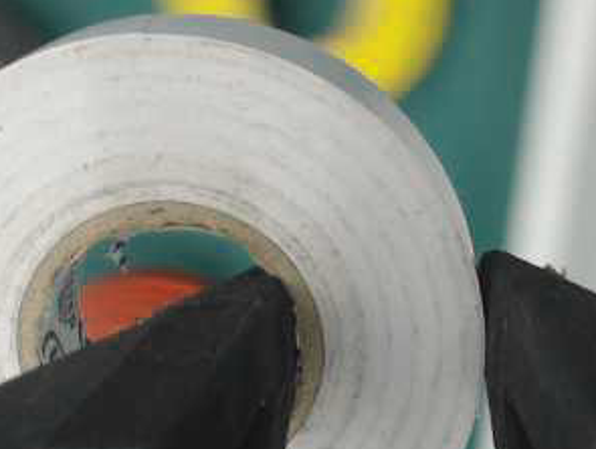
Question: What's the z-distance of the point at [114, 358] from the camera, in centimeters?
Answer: 11.2 cm

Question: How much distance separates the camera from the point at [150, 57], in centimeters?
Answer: 13.5 cm

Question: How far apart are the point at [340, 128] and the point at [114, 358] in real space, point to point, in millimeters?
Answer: 38 mm

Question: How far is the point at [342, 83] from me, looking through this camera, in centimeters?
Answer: 13.9 cm

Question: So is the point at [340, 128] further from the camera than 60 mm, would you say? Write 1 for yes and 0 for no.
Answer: 1

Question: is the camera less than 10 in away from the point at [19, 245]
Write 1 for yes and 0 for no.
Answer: 1

